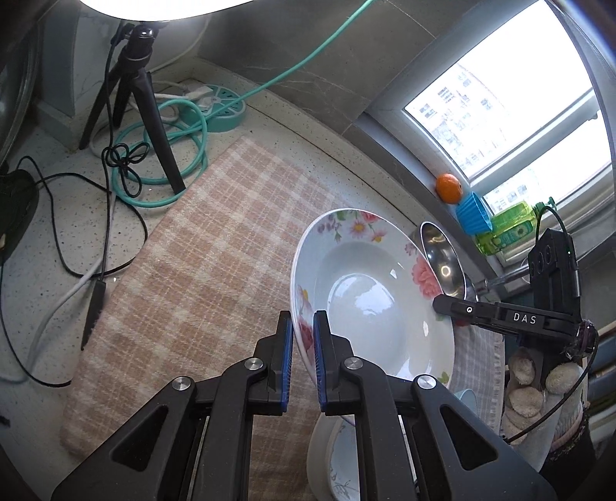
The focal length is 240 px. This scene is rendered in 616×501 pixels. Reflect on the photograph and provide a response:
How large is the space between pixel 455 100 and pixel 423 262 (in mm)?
479

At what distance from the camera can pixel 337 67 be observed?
12.32 inches

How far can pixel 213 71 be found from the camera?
342 millimetres

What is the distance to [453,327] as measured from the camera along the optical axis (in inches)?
15.84

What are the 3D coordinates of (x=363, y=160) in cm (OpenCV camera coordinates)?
(12.1, -19.4, 44.4)

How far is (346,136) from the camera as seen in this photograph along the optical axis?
42.3 cm

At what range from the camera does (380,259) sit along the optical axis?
0.209m

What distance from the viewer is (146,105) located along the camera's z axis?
0.151 metres

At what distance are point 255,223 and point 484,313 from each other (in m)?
0.248

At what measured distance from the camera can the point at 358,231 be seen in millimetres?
196

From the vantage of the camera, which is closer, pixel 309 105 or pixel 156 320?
pixel 156 320

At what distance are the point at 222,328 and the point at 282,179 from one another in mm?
208

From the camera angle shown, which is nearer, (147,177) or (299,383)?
(299,383)

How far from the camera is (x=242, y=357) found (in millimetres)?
198

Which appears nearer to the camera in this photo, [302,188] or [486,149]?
[302,188]

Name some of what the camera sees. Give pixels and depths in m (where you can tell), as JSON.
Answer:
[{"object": "checked pink-and-cream cloth", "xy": [200, 278], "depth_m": 0.206}, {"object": "black tripod", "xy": [143, 96], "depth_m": 0.143}, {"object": "counter", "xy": [50, 247]}, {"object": "blue fluted cup", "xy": [474, 214], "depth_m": 0.466}]

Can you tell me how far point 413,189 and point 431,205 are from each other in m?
0.067

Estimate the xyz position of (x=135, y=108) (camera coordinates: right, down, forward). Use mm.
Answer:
(-269, -236, 252)
